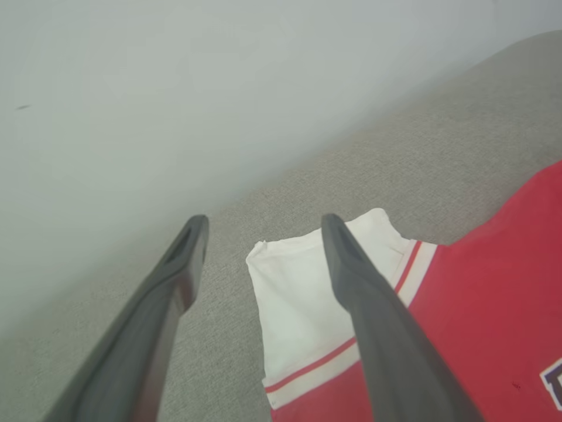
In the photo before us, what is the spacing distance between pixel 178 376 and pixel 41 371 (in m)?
0.15

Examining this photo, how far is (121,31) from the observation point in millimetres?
318

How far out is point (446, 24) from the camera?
1.766ft

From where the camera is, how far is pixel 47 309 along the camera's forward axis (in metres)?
0.32

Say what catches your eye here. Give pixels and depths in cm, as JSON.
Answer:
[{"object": "pale wall", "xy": [77, 87], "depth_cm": 32.9}]

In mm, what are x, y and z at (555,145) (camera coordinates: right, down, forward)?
(283, -67, 287)

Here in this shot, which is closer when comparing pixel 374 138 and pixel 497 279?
pixel 497 279

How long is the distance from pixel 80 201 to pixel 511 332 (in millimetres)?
504

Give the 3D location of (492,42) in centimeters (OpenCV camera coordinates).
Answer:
(48.1, -38.3, 62.8)

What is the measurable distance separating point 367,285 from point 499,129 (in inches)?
13.97

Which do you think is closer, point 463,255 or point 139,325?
point 139,325

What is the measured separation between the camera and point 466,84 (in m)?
0.41

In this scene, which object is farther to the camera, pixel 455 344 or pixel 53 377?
pixel 53 377

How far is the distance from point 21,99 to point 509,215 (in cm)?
51.5

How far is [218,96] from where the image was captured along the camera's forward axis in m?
0.41

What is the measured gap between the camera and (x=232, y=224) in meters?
0.34

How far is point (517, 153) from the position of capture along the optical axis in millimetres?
293

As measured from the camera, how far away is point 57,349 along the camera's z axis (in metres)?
0.28
